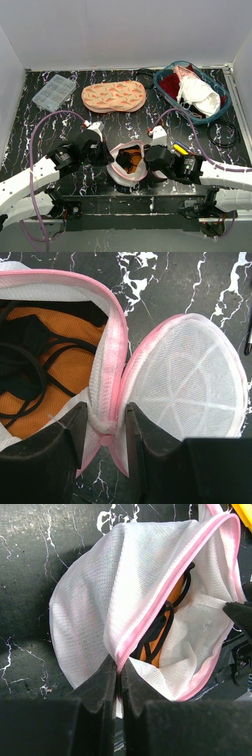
Prompt: Depth reading at the point at (x=163, y=304)? I need it in centimeters.
Response: 24.6 cm

Prompt: Tell me how far into the scene the point at (x=44, y=450) sits, measured from the camera. I need it in centimeters.
Response: 6.7 cm

Prompt: camera to the point at (x=225, y=346) distance pls
I need it in centimeters.
Response: 17.7 cm

Prompt: depth of the point at (x=31, y=343)
I need it in centimeters.
Response: 18.4 cm

Prompt: Who's closer to the camera, the point at (x=2, y=400) or the point at (x=249, y=316)?
Response: The point at (x=2, y=400)

Prompt: camera to the point at (x=119, y=486) distance pls
I need it in centimeters.
Response: 24.5 cm

